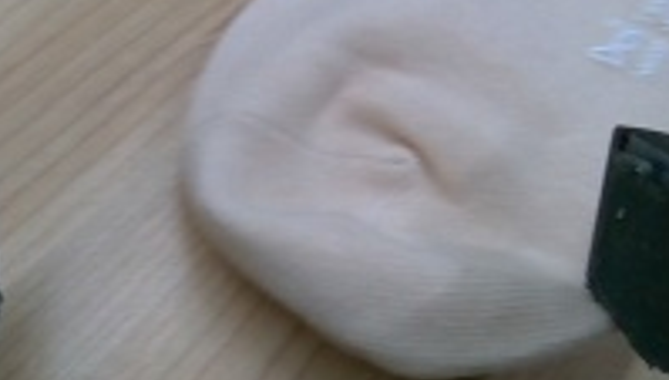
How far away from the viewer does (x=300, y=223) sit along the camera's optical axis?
9.7 centimetres

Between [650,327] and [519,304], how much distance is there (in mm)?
14

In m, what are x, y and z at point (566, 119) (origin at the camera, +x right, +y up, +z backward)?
(0.035, 0.011, -0.120)

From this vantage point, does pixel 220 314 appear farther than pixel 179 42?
No

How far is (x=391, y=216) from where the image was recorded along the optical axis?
103 millimetres

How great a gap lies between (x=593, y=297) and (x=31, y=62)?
0.324 ft

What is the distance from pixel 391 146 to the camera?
110 millimetres

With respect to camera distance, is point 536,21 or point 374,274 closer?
point 374,274

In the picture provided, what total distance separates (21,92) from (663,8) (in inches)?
4.88

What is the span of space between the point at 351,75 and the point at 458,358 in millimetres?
45

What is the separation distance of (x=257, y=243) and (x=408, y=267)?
0.019 meters

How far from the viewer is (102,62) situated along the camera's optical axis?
129mm

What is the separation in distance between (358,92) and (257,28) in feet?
0.077

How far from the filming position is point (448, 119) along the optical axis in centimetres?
11.3

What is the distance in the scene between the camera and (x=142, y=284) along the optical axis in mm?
111

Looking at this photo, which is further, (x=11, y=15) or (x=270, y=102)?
(x=11, y=15)

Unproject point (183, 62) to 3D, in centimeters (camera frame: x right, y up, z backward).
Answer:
(-2.8, 2.4, -13.3)

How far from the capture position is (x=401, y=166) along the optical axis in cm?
10.8

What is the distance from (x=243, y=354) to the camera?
0.356 feet

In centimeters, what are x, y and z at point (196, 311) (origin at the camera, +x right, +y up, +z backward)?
(-2.1, -1.8, -11.0)

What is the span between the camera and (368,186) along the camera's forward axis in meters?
0.105
